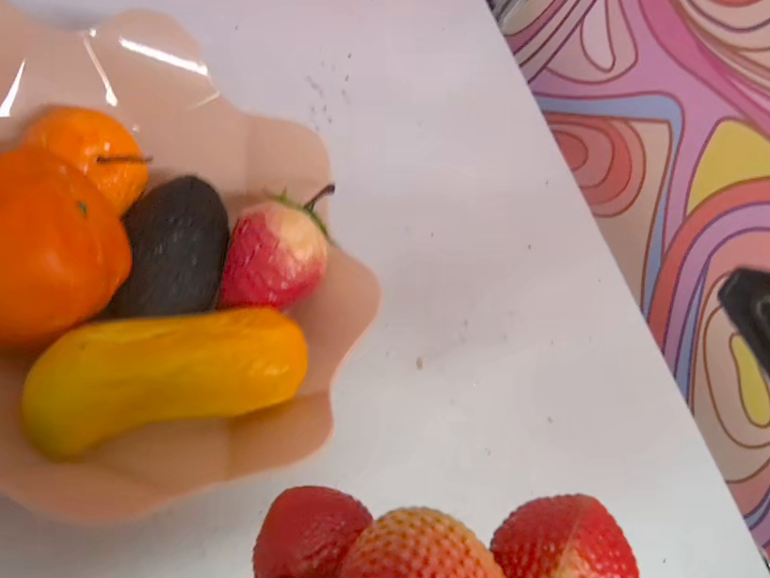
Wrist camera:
Input: Suppose you trimmed away the right half of the picture. Would most of the smaller orange seen at 85,136 remain?
Output: yes
Input: As a diptych made by cutting this image in two, which panel omits the larger orange seen at 23,237, right or left?
Output: right
